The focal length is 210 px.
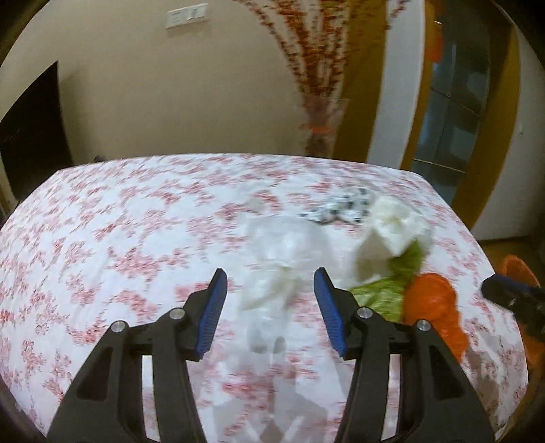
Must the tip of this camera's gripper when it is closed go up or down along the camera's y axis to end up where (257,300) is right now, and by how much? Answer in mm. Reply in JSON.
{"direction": "down", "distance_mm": 36}

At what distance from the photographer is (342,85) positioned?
0.624 m

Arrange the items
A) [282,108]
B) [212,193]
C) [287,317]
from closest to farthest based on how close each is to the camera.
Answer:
[287,317] → [212,193] → [282,108]

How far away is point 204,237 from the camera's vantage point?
0.241 m

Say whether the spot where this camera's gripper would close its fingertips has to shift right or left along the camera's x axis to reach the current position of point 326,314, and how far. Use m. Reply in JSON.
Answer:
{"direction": "right", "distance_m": 0.027}

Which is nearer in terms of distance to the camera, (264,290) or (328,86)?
(264,290)

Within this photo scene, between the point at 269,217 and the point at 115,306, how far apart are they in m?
0.215

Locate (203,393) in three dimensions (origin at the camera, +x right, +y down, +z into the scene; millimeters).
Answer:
(-50, 128, 111)

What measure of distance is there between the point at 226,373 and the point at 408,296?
0.172 meters

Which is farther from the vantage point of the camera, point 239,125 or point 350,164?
point 239,125

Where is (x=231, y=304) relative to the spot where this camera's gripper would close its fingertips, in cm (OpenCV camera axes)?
(-3.5, 3.9, 4.6)

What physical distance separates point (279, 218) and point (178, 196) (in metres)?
0.164

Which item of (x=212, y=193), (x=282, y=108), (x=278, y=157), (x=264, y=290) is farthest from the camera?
(x=282, y=108)

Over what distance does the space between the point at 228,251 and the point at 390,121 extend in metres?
0.869

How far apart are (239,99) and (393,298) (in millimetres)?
781

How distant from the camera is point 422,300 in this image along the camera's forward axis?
5.46 inches

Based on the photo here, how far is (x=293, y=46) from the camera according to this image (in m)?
0.326

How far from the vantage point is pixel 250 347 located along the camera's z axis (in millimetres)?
146

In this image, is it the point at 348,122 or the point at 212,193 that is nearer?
the point at 212,193

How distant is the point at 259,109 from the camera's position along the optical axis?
0.712 metres

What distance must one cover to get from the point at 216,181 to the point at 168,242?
15.2 centimetres

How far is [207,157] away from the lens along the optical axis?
0.423 meters

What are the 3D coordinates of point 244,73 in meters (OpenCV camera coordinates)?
(-0.095, -0.541, 0.619)

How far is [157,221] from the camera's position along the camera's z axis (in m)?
0.258

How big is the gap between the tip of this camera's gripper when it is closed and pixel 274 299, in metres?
0.064

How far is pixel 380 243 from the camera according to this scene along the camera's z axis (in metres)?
0.170

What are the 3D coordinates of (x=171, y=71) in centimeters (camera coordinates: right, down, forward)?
(-38.5, -58.4, 58.2)
